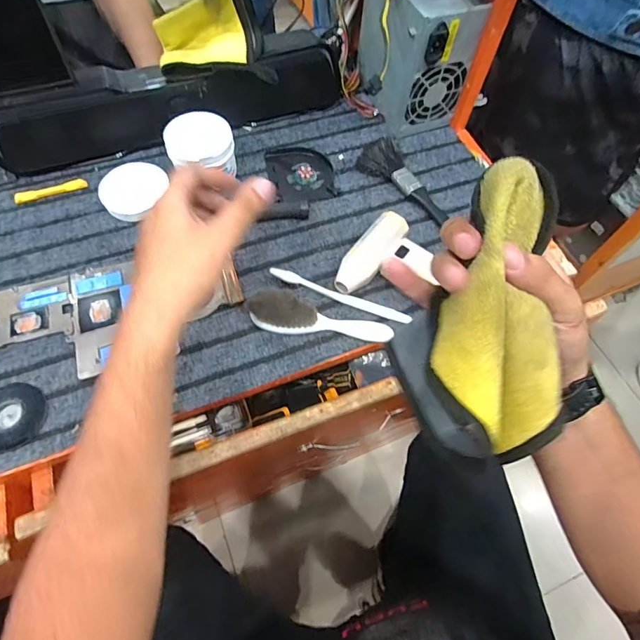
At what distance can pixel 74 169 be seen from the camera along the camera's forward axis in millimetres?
522

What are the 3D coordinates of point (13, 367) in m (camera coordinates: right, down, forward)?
(-0.294, 0.045, 0.399)

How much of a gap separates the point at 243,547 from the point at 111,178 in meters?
0.897

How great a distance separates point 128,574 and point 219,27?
59.0 cm

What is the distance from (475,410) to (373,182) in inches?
15.54

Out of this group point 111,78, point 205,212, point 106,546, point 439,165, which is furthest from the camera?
point 439,165

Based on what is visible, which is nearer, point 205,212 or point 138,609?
point 138,609

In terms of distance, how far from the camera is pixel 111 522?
0.256 metres

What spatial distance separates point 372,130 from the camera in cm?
58.2

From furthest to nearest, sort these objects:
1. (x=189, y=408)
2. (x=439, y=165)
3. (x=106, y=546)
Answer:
1. (x=439, y=165)
2. (x=189, y=408)
3. (x=106, y=546)

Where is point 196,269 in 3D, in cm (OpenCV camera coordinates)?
(-8.4, -3.4, 28.2)

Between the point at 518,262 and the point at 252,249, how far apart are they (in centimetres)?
31.5

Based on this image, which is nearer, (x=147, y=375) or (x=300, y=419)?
(x=147, y=375)

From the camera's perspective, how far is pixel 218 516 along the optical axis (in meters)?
1.050

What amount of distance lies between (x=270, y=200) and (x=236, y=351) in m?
0.165

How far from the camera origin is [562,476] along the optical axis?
314 mm

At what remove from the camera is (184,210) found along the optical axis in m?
0.294

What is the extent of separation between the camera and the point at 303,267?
46.7 centimetres

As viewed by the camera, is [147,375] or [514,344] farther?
[147,375]

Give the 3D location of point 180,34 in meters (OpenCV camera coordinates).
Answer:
(-0.174, -0.355, 0.516)

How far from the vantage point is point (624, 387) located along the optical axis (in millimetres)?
1264

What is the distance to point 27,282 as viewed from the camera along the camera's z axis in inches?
17.37

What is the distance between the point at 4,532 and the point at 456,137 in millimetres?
671
